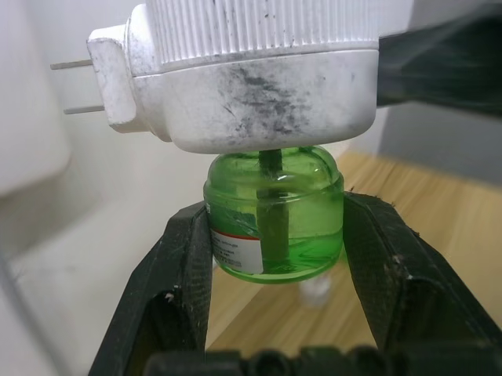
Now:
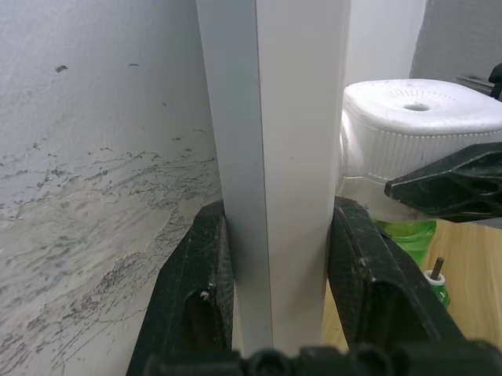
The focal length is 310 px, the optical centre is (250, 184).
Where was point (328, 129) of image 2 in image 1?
moved
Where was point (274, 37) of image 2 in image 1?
out of view
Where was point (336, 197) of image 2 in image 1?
moved
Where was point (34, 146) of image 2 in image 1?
out of view
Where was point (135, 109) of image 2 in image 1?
out of view
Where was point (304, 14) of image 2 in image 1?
out of view
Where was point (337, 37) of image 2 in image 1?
out of view
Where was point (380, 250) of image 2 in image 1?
on the gripper
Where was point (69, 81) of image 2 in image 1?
out of view
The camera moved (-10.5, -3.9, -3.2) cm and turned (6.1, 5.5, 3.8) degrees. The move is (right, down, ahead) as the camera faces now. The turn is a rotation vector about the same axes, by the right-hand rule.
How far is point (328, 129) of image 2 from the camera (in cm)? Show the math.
Match in image 1: it moved, so can't triangulate
Depth by eye ~ 6.9 cm
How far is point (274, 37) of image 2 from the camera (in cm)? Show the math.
Match in image 1: out of view, so can't triangulate
Depth by eye ~ 5.9 cm
